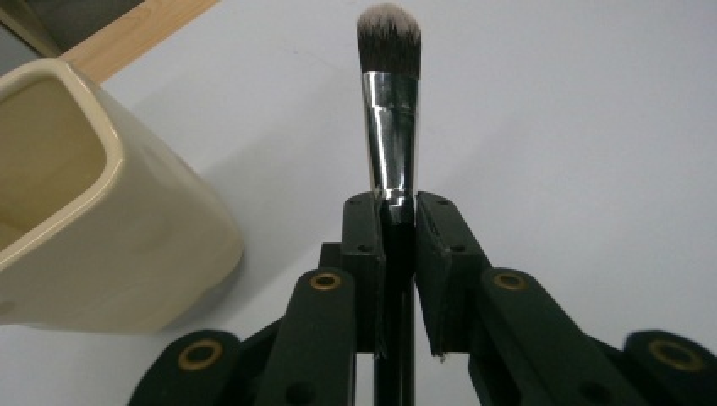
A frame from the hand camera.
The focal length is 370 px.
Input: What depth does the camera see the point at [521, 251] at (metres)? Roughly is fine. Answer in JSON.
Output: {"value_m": 0.20}
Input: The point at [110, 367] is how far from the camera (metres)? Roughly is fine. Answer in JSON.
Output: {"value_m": 0.20}
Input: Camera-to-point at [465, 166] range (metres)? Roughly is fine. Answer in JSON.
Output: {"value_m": 0.22}
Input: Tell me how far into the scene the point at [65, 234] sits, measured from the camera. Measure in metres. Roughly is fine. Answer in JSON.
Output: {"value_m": 0.12}
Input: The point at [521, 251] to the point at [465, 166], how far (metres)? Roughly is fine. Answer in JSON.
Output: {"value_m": 0.06}
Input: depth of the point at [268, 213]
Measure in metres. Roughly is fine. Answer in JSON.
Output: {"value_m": 0.23}
